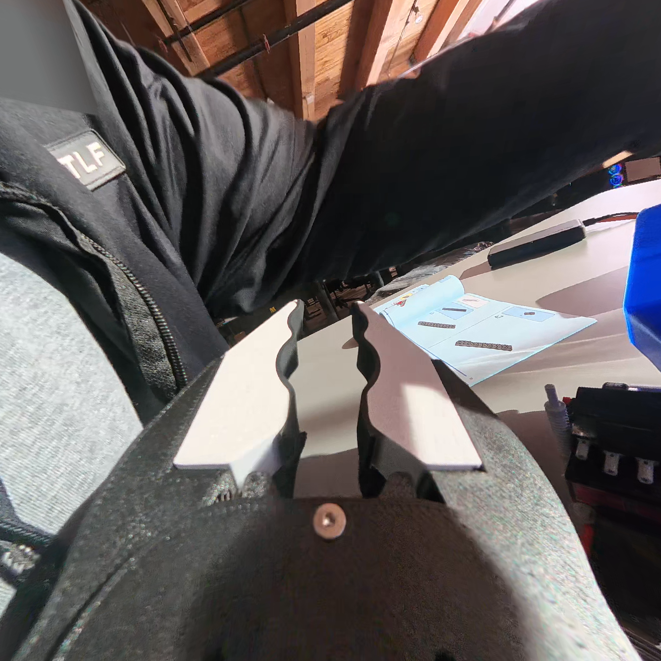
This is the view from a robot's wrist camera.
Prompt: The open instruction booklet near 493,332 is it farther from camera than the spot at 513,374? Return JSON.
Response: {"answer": true}

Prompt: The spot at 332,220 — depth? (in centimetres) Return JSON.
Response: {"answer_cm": 21.5}

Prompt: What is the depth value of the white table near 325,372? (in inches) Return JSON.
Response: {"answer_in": 16.6}

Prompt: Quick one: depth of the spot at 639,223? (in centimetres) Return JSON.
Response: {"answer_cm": 14.9}

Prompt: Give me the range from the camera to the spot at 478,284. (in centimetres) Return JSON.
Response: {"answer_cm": 44.8}

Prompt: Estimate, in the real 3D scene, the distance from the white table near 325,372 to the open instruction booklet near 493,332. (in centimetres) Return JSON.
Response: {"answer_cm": 22.9}

